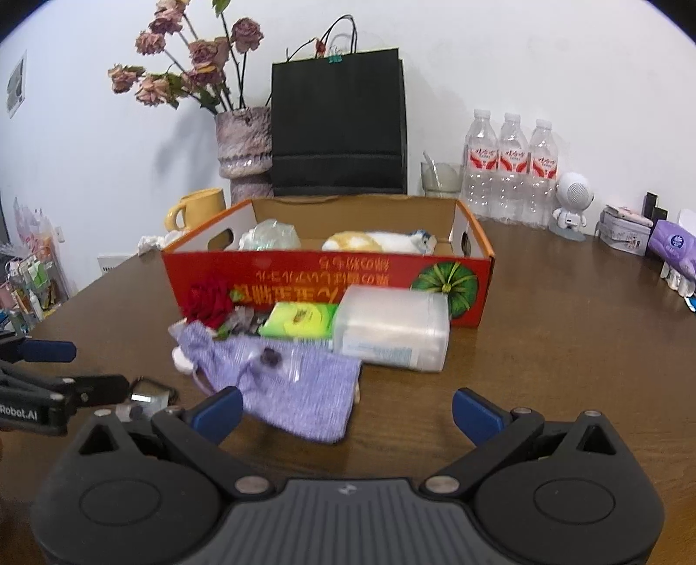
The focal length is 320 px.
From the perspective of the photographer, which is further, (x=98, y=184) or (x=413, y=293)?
(x=98, y=184)

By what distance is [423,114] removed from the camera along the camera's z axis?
0.553 meters

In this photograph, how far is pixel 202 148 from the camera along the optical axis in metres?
0.714

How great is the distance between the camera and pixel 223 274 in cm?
29.9

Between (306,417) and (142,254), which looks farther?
(142,254)

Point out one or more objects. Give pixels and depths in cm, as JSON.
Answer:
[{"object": "red box", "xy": [330, 279], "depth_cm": 28.2}]

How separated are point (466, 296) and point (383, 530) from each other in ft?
0.812

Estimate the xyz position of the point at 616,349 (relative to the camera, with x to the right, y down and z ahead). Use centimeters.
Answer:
(27.1, 3.7, 24.3)

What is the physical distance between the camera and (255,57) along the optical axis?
0.550m

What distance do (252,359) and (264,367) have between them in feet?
0.036

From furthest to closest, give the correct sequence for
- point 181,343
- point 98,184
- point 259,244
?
point 98,184 > point 259,244 > point 181,343

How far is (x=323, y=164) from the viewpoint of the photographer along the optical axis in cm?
55.6

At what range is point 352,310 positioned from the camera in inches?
9.68

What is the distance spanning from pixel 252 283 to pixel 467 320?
0.670ft

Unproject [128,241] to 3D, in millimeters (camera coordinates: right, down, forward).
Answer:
(-807, -261, 962)

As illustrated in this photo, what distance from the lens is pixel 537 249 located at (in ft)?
1.525

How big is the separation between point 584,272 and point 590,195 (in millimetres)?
216

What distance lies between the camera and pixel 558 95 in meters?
0.435
